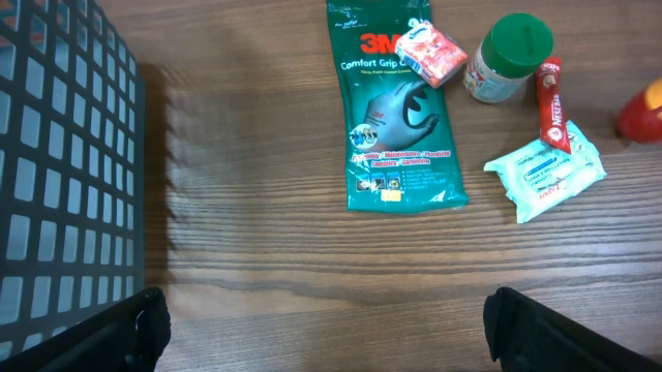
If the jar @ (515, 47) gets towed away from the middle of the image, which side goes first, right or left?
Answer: Right.
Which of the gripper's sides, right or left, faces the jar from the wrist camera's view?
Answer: Right.
